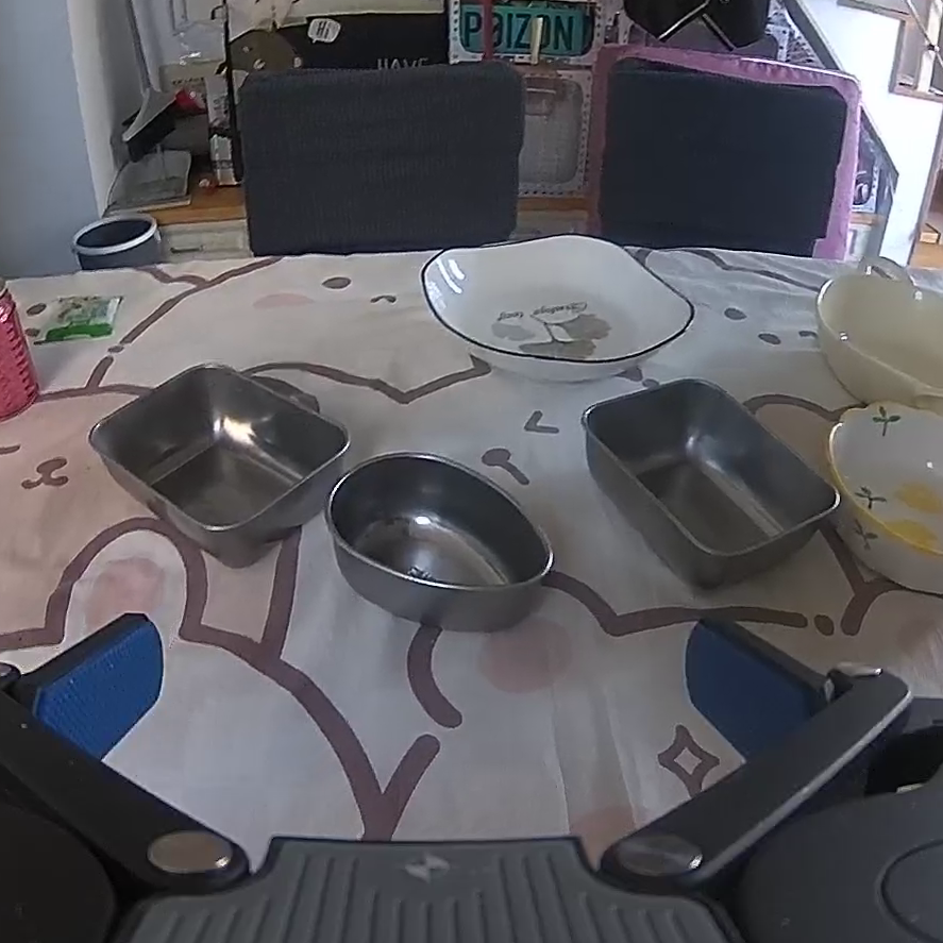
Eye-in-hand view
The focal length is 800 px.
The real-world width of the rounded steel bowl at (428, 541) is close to 12 cm.
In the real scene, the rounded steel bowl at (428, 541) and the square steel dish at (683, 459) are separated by 18 cm, point to point.
